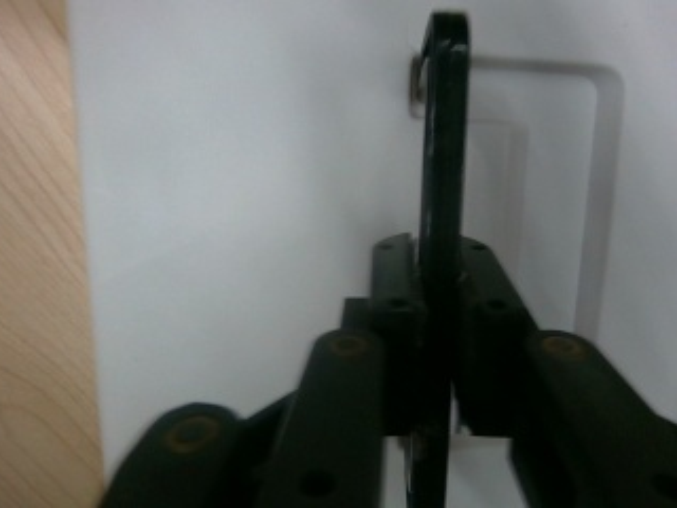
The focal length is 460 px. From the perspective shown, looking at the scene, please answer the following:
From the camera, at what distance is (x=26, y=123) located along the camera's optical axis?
14.3cm

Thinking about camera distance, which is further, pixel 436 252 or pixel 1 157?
pixel 1 157

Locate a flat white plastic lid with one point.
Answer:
[252, 159]

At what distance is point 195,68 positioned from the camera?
119 mm

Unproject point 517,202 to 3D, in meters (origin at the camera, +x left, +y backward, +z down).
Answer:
(-0.055, -0.137, -0.016)

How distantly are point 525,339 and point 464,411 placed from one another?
1.7 cm

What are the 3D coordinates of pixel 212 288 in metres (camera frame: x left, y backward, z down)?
(0.037, -0.143, 0.011)

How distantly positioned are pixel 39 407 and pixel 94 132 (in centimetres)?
9.5

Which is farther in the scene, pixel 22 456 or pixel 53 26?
pixel 22 456

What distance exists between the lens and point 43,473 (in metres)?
0.16

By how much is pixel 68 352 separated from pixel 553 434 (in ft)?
0.49

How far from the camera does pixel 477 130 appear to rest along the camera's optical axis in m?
0.13

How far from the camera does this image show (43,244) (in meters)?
0.15

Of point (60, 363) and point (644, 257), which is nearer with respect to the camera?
point (644, 257)

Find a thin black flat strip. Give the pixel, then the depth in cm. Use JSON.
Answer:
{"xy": [445, 128], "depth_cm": 7.9}

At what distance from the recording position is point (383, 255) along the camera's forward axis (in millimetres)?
101

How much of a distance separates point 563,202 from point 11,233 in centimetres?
16.9

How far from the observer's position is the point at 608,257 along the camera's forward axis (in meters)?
0.14

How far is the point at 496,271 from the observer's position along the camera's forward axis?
89 mm
